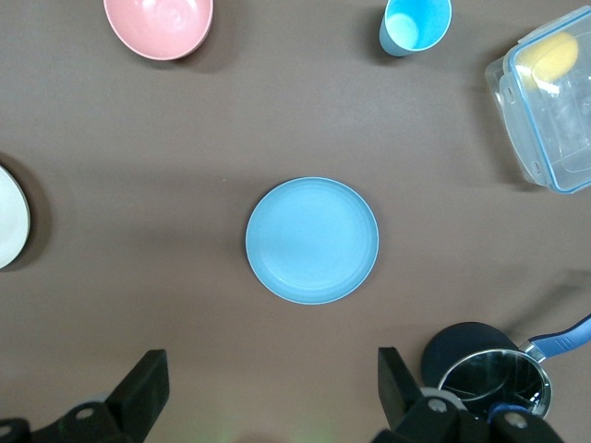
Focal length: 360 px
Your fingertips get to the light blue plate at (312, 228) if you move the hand four centimetres right, one centimetre up and thirty-nine centimetres forward.
